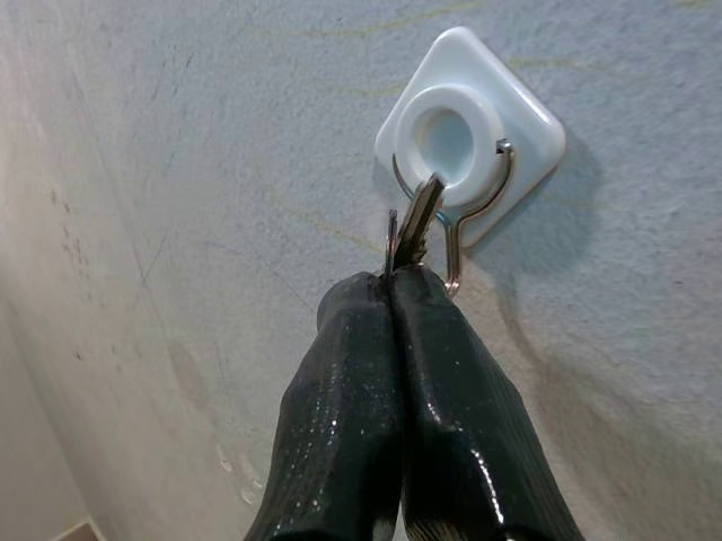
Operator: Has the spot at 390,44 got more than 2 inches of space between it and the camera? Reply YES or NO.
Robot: YES
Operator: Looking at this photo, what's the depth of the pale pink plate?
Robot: can't see any pale pink plate
